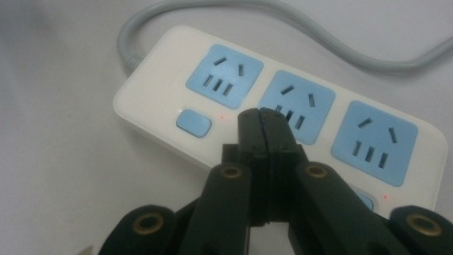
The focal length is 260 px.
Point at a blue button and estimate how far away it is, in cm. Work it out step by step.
Position in the image: (194, 124)
Edge pixels: (179, 115), (208, 130)
Size in pixels = √((208 − 179)² + (130 − 115)²) = 33 px
Actual size ≈ 1.7 cm
Distance from the camera = focal length × actual size / size in pixels = 260 × 1.7 / 33 = 13.4 cm
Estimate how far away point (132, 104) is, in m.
0.142
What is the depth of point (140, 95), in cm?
14.4
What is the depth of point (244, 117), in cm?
9.9
